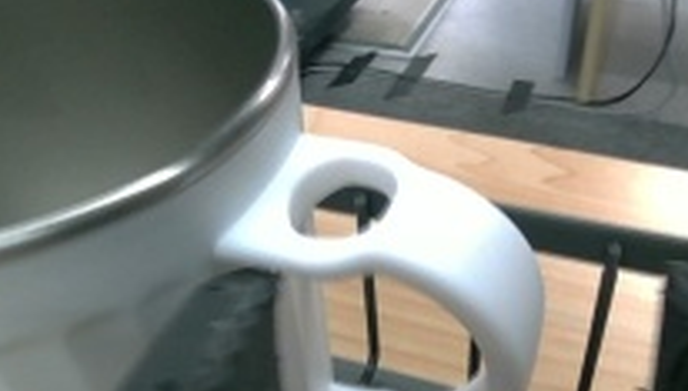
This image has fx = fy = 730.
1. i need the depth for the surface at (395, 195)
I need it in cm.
10.2cm.
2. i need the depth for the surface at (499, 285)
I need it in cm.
9.6cm.
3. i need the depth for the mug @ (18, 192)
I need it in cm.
15.8cm.
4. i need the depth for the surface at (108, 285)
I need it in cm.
8.9cm.
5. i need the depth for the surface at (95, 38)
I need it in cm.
15.5cm.
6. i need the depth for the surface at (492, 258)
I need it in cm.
9.7cm.
